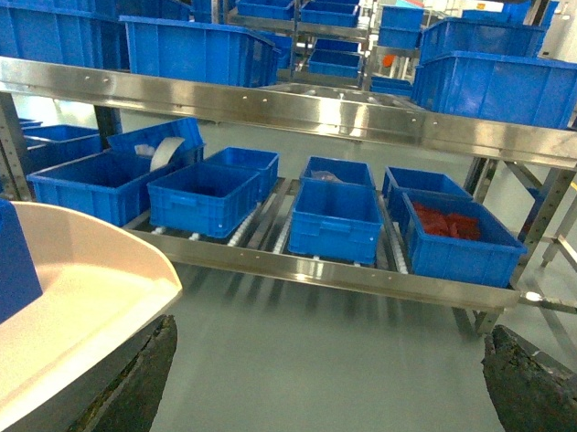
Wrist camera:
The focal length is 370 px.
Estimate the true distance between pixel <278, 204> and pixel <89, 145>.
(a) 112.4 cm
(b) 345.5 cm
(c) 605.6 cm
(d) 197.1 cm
(a) 112.4 cm
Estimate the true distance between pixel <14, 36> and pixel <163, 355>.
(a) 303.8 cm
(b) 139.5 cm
(b) 139.5 cm
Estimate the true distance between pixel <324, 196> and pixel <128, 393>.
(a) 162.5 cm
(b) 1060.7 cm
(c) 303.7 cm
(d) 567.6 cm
(a) 162.5 cm
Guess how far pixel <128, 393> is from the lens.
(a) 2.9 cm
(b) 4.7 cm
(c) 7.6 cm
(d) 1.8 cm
(c) 7.6 cm
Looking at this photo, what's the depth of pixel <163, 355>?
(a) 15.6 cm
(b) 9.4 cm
(b) 9.4 cm
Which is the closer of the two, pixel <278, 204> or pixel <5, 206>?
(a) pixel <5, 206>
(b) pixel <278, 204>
(a) pixel <5, 206>
